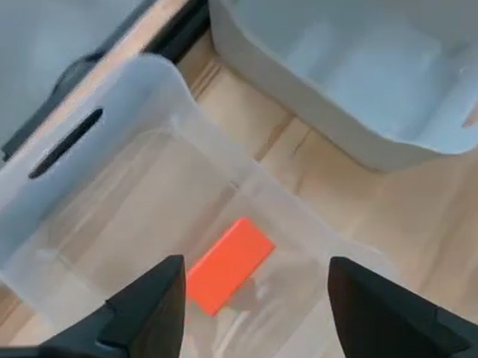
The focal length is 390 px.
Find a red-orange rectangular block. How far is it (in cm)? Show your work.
Location: (217, 275)
Endpoints: (194, 300), (259, 231)
Apparent size = √((259 − 194)² + (300 − 231)²) = 95 px
Real size ≈ 5.9 cm
Depth = focal length × real size / apparent size = 390 × 5.9 / 95 = 24.2 cm
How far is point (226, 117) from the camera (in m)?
0.295
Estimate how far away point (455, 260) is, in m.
0.296
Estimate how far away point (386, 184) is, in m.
0.300
